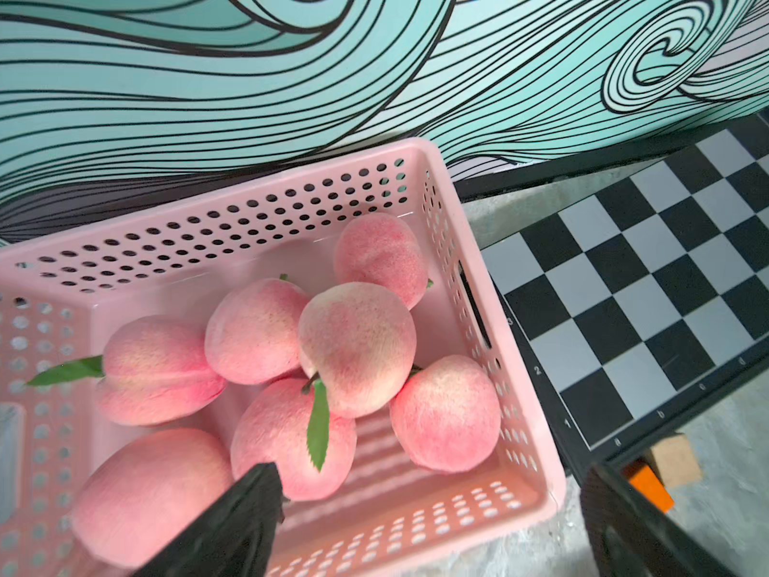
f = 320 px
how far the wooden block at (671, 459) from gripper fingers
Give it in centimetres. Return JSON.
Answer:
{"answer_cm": 23.9}
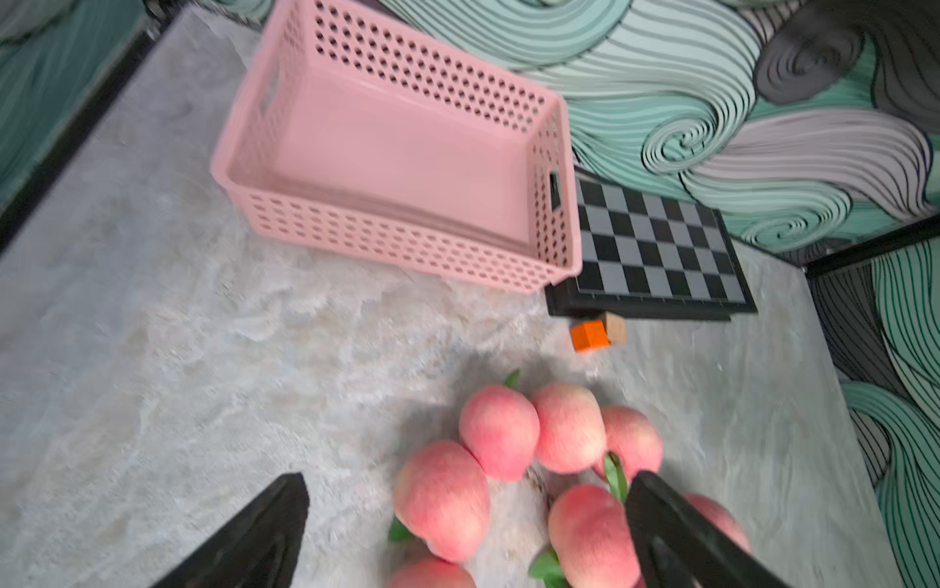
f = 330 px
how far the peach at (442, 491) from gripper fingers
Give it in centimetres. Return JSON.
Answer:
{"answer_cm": 17.5}
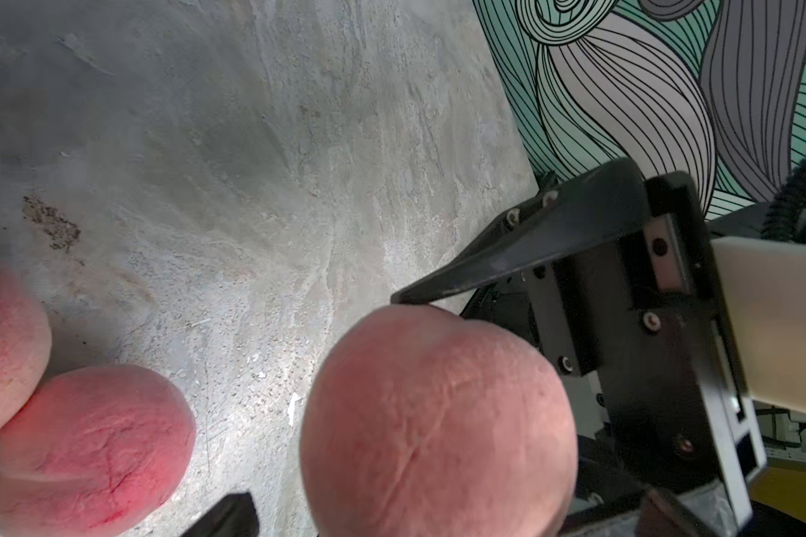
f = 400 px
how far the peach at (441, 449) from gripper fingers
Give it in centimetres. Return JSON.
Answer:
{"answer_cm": 1.6}
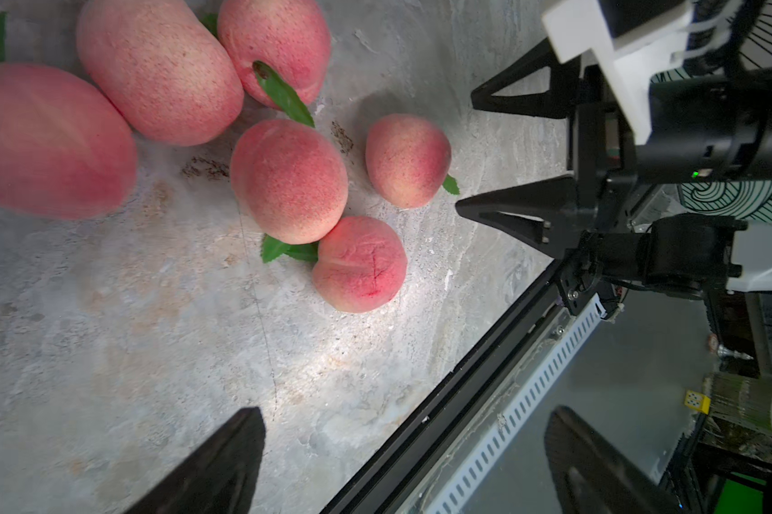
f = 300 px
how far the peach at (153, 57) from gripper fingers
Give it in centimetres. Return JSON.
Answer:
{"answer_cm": 20.9}
